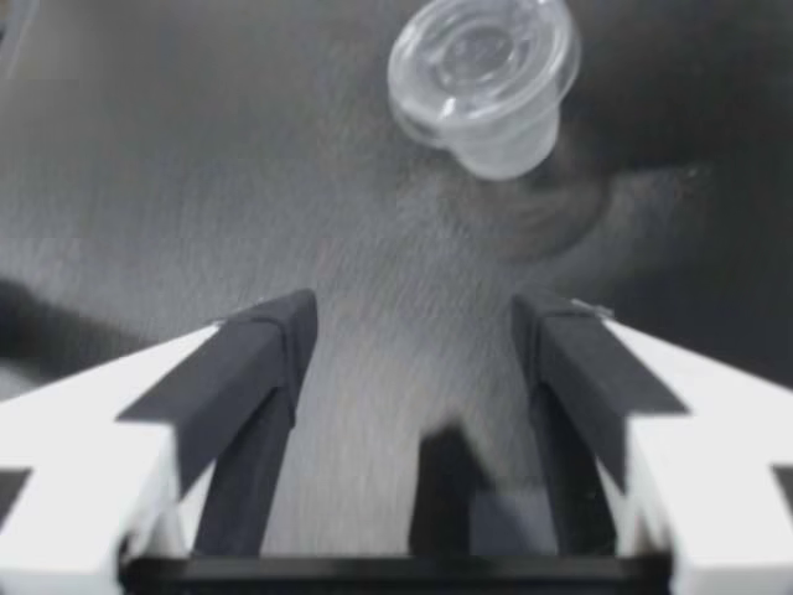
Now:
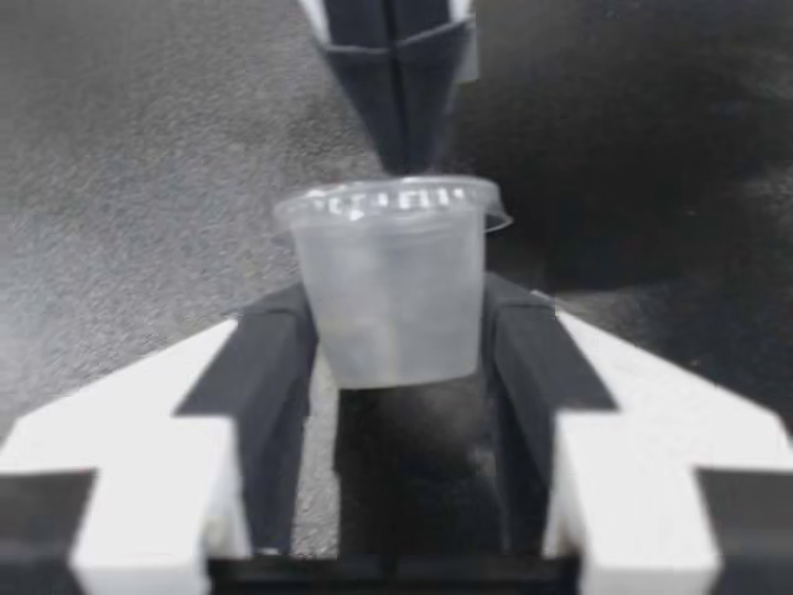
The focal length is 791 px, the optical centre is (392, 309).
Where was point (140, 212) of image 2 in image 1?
[267, 101]
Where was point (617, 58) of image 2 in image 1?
out of view
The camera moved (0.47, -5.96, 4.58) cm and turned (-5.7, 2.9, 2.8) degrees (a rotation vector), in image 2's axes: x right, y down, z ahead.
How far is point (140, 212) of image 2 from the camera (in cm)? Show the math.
In image 1: (267, 101)
Lens distortion: small
Corrected for the turn = (267, 101) rotated by (5.7, -2.9, -2.8) degrees = (208, 20)
Parallax in y = 20 − 212 = -192 px
Pixels from centre = 20 − 309 = -289 px
Depth = (focal length × move down − pixels from centre × move ahead) / parallax = (791 × (-5.96) − (-289) × 4.58) / (-192) = (-4714.36 − (-1323.62)) / (-192) = -3390.74 / (-192) = 17.7 cm
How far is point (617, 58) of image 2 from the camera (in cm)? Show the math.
In image 1: out of view, so can't triangulate
Estimated depth ≈ 16.6 cm
